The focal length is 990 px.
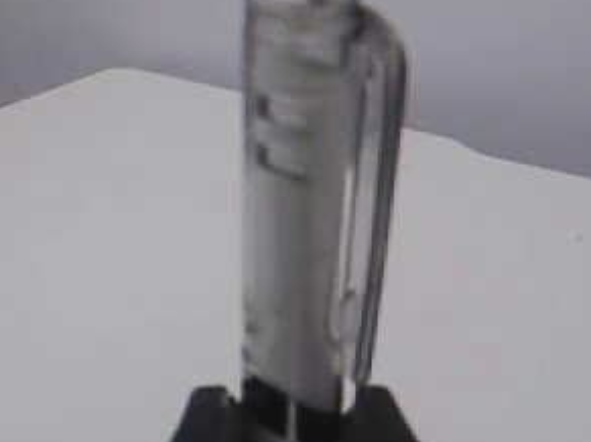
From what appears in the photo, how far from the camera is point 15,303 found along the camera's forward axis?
656 millimetres

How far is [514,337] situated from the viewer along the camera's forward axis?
642 millimetres

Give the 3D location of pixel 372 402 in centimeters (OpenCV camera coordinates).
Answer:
(0.9, 2.0, 11.2)

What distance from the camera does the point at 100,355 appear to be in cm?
60.3

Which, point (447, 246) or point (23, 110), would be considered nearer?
point (447, 246)

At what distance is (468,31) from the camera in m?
0.983

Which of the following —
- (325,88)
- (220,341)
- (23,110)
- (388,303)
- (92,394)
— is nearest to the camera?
(325,88)

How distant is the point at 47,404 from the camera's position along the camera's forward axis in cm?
55.7

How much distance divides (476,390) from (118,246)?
0.955 ft

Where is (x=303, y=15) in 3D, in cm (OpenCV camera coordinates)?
(0.1, -1.8, 8.9)

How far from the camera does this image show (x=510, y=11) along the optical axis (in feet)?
3.140

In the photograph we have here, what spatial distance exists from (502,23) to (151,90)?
14.87 inches

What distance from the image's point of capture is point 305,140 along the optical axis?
93 mm

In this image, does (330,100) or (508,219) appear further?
(508,219)

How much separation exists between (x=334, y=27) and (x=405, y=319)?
1.899 ft

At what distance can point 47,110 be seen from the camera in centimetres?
100.4

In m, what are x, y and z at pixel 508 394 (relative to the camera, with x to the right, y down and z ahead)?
(0.124, 0.101, 0.582)

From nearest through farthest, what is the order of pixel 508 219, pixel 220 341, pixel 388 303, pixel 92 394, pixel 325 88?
1. pixel 325 88
2. pixel 92 394
3. pixel 220 341
4. pixel 388 303
5. pixel 508 219

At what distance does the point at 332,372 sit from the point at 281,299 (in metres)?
0.011

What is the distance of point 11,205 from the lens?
79.4cm

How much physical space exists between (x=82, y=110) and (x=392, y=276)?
1.440ft

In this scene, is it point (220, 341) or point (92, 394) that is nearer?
point (92, 394)
